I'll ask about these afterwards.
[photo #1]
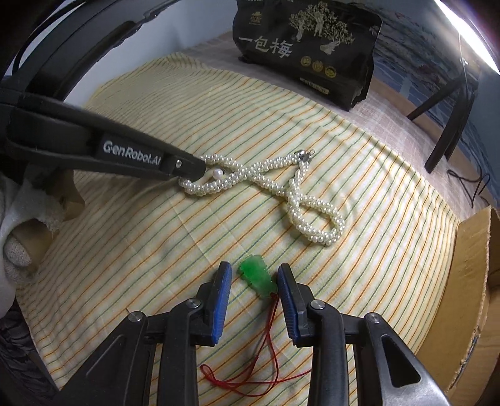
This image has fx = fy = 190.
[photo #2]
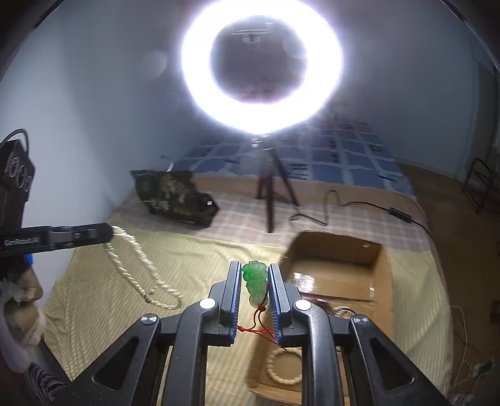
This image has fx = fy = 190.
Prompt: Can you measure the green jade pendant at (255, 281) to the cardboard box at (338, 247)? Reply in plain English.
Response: Close to 25.0 cm.

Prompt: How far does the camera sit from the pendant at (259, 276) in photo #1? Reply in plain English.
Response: Its depth is about 12.1 cm.

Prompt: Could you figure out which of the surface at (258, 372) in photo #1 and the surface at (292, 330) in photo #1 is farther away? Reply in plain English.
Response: Probably the surface at (258, 372) in photo #1.

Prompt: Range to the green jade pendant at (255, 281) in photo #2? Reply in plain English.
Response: Looks like 11.3 cm.

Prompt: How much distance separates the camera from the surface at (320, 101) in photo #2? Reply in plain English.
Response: Roughly 26.2 cm.

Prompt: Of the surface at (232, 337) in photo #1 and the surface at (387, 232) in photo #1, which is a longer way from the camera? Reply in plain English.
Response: My answer is the surface at (387, 232) in photo #1.

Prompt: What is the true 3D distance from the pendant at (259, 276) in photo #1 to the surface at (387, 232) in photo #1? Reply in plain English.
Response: They're about 11.4 cm apart.

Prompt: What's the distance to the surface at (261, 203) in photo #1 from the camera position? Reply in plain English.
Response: Its depth is about 14.4 cm.

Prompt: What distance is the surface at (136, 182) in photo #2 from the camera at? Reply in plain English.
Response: 46.4 cm from the camera.

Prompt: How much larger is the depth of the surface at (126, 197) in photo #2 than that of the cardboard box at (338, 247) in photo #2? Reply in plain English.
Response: My estimate is 29.5 cm.

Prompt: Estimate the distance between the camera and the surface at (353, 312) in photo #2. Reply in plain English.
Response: Estimated at 25.1 cm.

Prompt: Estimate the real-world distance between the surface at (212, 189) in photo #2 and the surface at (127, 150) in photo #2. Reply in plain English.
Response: I'd say 37.7 cm.

